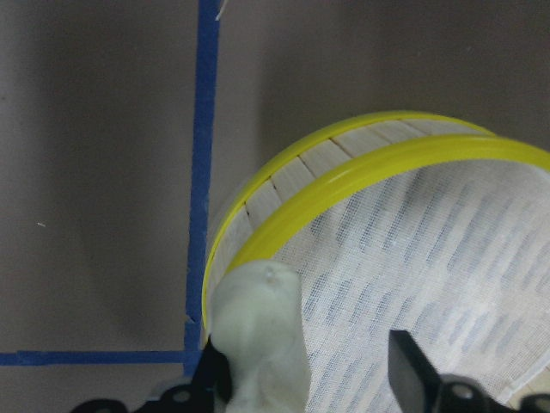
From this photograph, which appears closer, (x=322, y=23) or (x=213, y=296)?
(x=213, y=296)

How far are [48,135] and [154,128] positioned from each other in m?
0.050

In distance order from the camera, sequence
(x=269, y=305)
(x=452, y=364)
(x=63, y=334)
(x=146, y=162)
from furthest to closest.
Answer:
(x=452, y=364)
(x=63, y=334)
(x=146, y=162)
(x=269, y=305)

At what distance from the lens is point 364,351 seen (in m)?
0.244

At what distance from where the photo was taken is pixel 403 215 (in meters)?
0.211

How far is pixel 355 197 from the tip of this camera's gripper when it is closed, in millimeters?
80

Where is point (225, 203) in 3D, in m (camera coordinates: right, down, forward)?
(-0.029, -0.001, 0.220)

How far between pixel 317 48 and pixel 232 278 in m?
0.119

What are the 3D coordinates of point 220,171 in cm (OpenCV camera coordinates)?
(-3.1, -1.8, 21.3)

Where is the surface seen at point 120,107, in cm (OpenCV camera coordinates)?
(-7.7, -4.7, 19.3)

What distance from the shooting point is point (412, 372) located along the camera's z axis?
124 millimetres

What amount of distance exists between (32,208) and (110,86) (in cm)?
7.7

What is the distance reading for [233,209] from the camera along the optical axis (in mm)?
209

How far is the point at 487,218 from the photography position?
21.9 centimetres

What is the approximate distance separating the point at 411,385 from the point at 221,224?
0.409 feet

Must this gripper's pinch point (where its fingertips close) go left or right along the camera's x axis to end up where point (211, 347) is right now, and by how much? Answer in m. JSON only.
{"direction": "left", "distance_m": 0.035}

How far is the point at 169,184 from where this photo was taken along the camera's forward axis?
0.211 metres

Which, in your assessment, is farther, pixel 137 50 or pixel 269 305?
pixel 137 50

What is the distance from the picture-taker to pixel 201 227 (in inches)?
8.81

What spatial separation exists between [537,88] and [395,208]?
108mm

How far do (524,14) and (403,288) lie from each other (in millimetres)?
159

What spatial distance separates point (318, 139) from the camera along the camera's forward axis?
0.203 metres

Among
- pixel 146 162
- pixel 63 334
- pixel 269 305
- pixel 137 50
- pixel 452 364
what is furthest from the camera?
pixel 452 364

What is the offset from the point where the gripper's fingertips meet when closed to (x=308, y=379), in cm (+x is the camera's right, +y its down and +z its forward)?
(0.1, 1.2, 0.2)

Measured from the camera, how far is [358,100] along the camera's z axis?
0.209 m

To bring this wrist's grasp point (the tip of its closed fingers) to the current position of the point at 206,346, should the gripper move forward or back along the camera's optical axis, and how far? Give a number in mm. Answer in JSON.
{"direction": "back", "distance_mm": 19}

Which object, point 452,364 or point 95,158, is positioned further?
point 452,364
